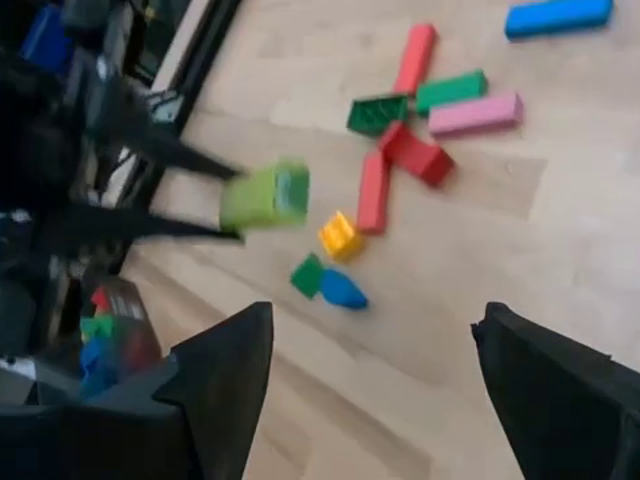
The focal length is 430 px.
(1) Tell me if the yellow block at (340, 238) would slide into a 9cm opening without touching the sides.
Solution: Yep.
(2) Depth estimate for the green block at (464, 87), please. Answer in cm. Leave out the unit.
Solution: 37.3
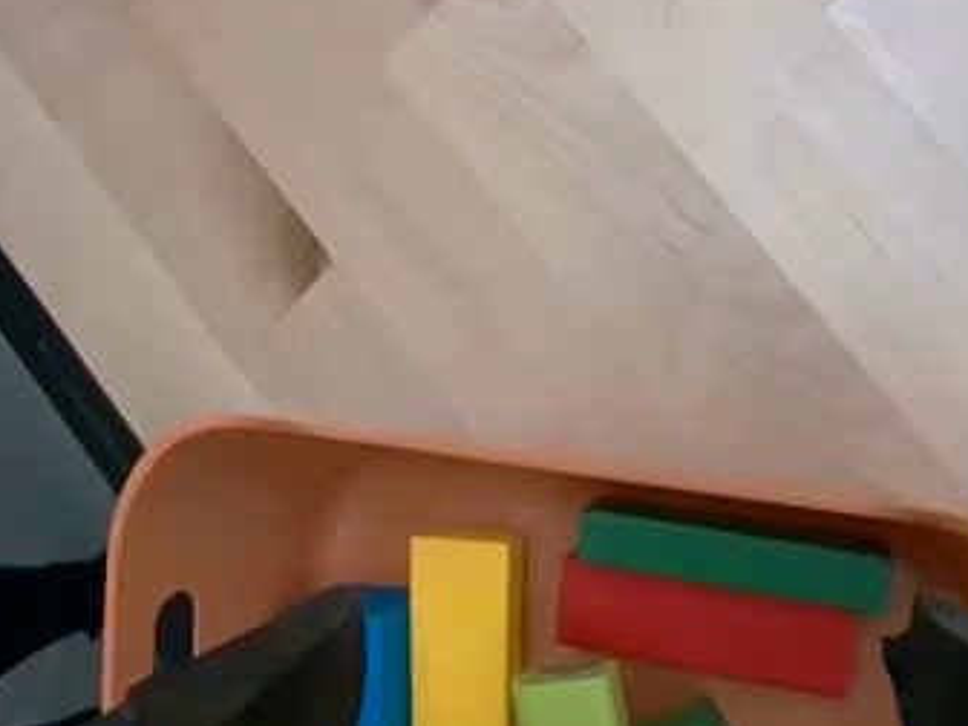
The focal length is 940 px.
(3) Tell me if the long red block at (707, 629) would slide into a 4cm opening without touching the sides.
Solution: Yep.
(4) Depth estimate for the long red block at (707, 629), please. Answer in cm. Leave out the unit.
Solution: 23.3
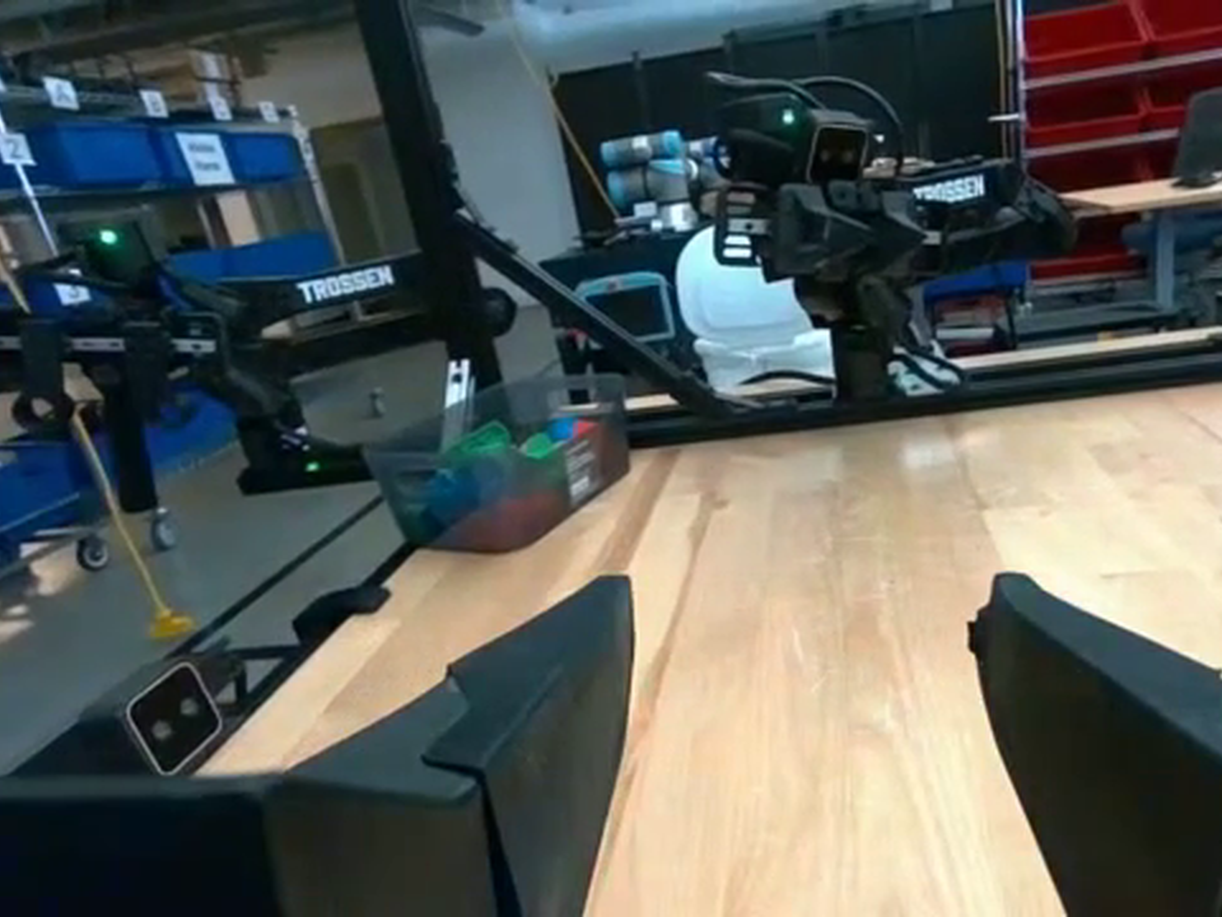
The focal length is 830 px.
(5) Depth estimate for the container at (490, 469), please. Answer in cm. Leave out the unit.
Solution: 60.2
